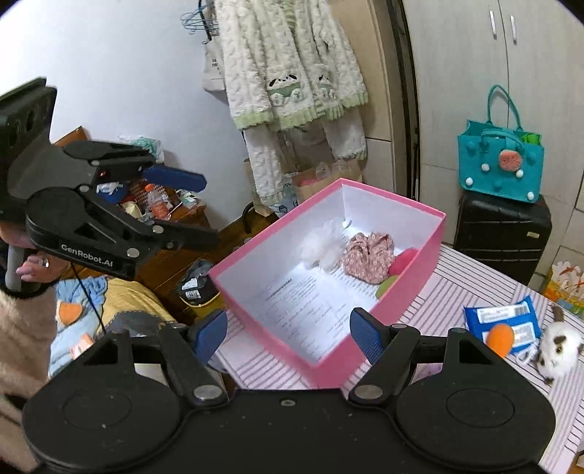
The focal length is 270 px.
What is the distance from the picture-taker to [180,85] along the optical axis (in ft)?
3.571

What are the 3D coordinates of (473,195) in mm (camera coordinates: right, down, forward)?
(597, -183, 708)

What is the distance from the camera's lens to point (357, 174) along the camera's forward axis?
3.824 feet

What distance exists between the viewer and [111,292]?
0.875 m

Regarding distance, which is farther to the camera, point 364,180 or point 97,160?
point 364,180

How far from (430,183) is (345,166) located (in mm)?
374

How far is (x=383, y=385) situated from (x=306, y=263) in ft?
1.298

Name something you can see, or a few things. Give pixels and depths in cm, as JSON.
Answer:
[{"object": "floral cloth", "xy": [369, 257], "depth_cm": 41.1}, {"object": "white puff", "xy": [321, 248], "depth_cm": 43.2}, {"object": "pink box", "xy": [412, 292], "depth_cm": 34.5}]

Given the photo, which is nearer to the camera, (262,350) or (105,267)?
(105,267)

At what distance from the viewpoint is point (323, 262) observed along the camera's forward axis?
437 millimetres

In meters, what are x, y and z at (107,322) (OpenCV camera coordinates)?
(-0.617, 0.240, 0.767)

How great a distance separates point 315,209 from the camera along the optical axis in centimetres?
44.4

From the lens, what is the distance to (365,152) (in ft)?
3.891

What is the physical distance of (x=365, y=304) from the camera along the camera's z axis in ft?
1.244

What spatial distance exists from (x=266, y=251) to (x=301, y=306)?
98 millimetres

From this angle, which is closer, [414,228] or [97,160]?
[97,160]

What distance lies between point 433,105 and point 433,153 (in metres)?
0.192

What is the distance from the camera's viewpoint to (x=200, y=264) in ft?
3.602
